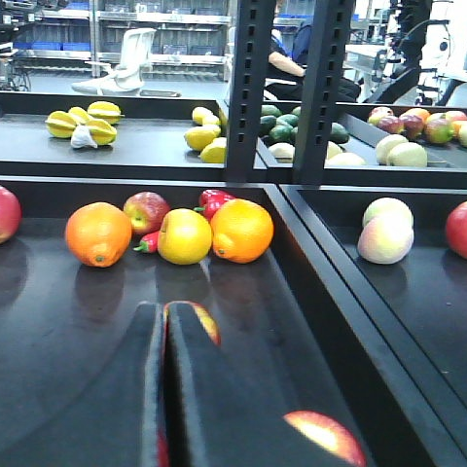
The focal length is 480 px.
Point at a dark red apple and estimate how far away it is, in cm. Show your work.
Position in the image: (461, 224)
Edge pixels: (461, 203), (461, 256)
Apparent size = 256 - 203 = 53 px
Real size ≈ 8.4 cm
Depth = focal length · real size / apparent size = 480 · 8.4 / 53 = 76.1 cm
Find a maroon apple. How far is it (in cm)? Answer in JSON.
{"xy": [145, 208], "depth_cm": 76.5}
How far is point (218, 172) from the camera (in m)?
0.94
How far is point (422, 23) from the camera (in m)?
2.29
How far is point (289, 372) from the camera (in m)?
0.51
